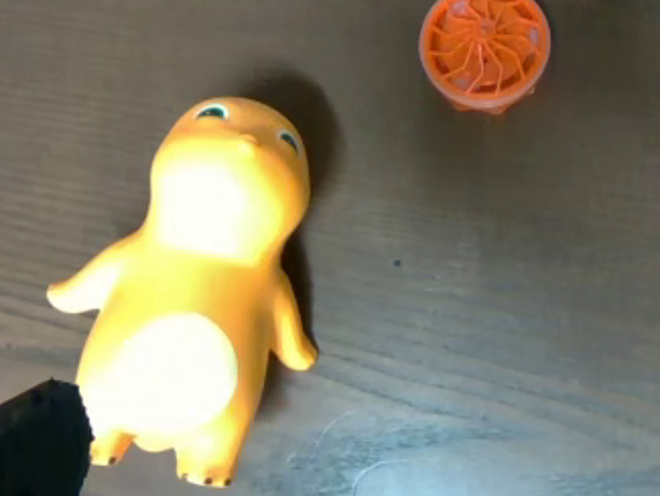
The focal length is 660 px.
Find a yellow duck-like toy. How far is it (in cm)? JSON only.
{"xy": [187, 289], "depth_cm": 22.9}
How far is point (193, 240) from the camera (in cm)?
23.5
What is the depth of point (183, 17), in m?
0.310
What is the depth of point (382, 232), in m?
0.281
